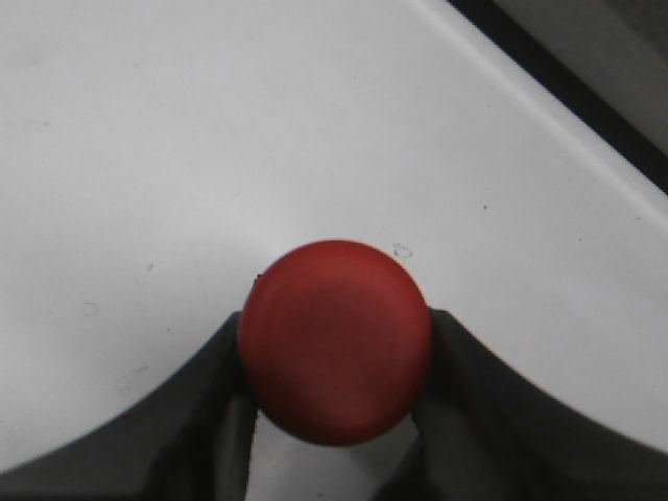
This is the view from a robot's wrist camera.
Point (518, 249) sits 23.9 centimetres from the camera.
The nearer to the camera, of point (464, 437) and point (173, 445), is point (173, 445).
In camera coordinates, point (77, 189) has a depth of 19.8 centimetres.
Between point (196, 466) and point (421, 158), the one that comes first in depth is point (196, 466).
